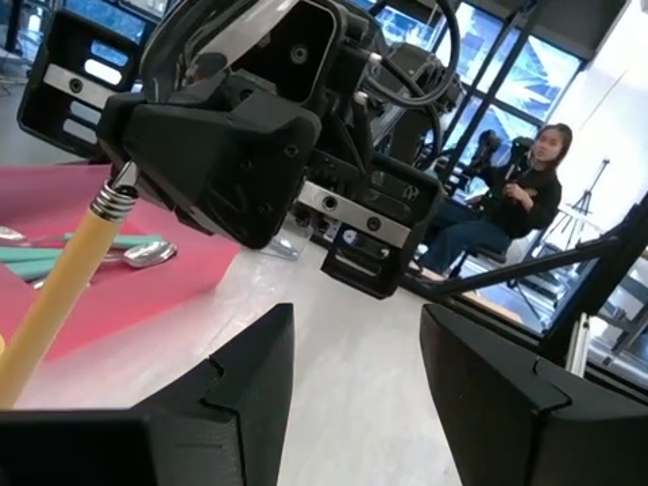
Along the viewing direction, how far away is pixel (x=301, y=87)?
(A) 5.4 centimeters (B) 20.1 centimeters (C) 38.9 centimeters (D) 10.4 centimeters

B

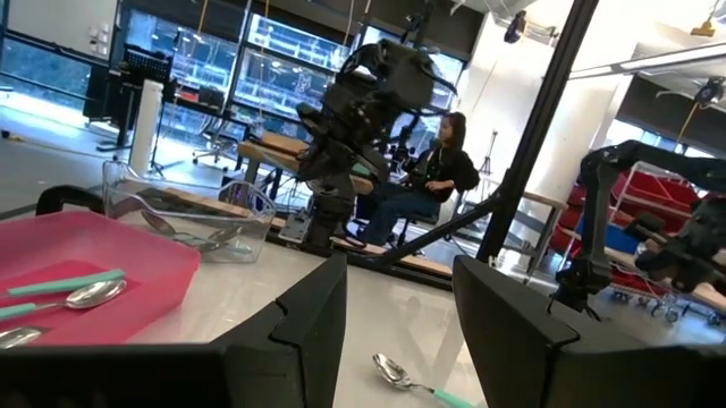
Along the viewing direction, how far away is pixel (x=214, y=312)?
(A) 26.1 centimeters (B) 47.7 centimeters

B

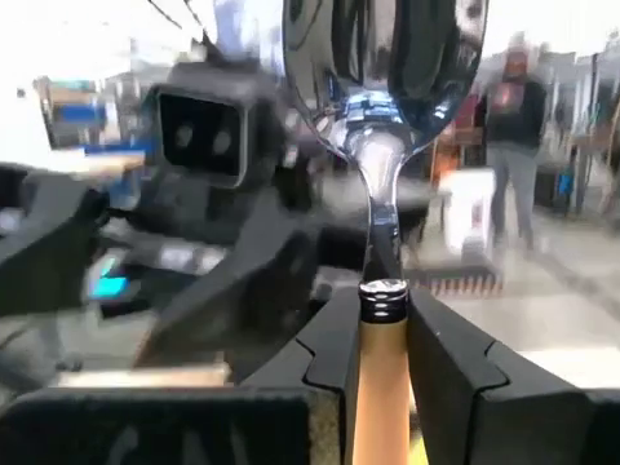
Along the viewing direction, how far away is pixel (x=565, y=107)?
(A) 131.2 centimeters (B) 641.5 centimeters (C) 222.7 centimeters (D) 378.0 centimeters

D

